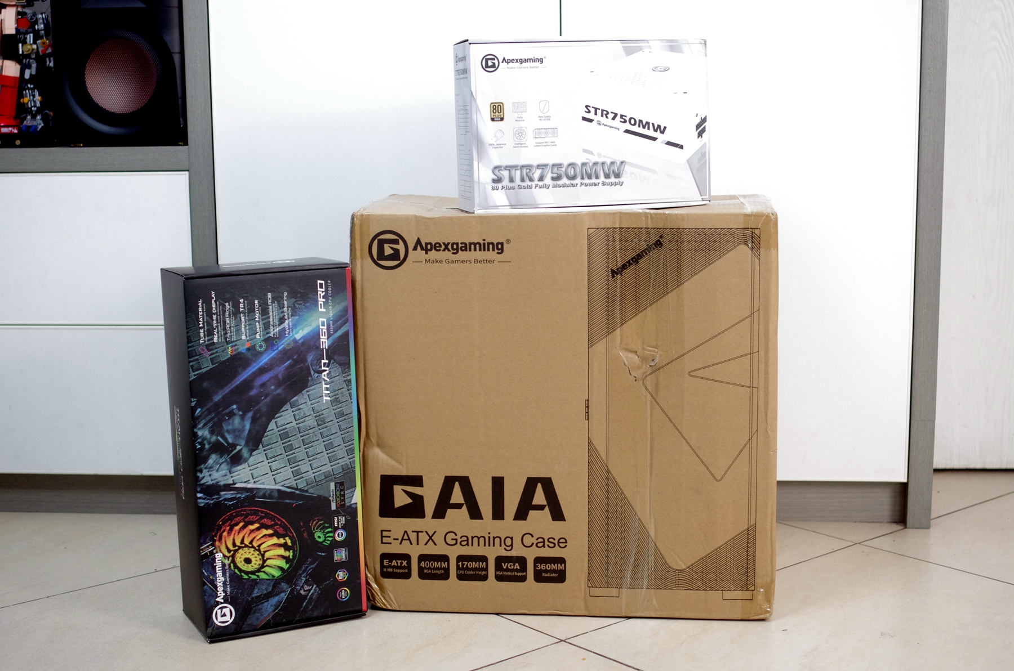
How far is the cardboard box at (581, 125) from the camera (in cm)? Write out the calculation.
Opposite edges: (456, 124), (708, 124)
Actual size ≈ 33.2 cm
Size in pixels = 708 − 456 = 252 px
Focal length ≈ 1460 px
Distance from the camera = focal length × actual size ÷ size in pixels = 1460 × 33.2 ÷ 252 = 192.3 cm
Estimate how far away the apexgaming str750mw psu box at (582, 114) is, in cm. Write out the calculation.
Opposite edges: (455, 124), (708, 124)
Actual size ≈ 33.3 cm
Size in pixels = 708 − 455 = 253 px
Distance from the camera = focal length × actual size ÷ size in pixels = 1460 × 33.3 ÷ 253 = 192.2 cm
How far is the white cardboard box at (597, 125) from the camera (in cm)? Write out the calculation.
Opposite edges: (456, 128), (708, 128)
Actual size ≈ 33.2 cm
Size in pixels = 708 − 456 = 252 px
Distance from the camera = focal length × actual size ÷ size in pixels = 1460 × 33.2 ÷ 252 = 192.3 cm
